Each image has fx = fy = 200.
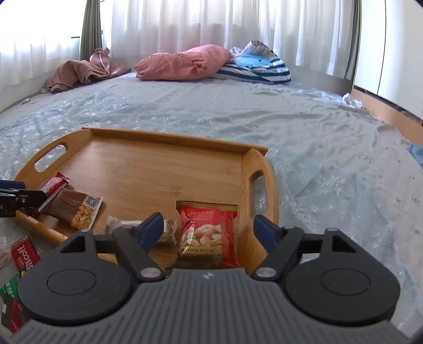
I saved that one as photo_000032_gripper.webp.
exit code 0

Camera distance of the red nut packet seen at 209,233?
15.0 centimetres
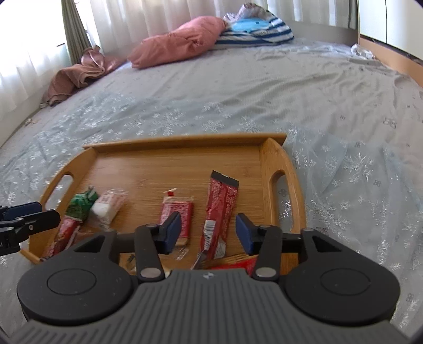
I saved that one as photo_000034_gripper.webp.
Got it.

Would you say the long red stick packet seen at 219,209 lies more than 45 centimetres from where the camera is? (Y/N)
N
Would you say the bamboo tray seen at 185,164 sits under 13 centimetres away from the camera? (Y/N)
N
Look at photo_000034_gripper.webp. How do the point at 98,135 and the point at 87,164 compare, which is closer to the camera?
the point at 87,164
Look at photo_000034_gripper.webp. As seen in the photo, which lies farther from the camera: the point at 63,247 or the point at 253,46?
the point at 253,46
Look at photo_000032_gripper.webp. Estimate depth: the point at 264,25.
119.3 centimetres
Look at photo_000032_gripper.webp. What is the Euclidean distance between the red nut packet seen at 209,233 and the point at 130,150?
23.2 centimetres
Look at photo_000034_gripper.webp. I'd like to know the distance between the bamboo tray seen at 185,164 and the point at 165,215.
9.3 centimetres
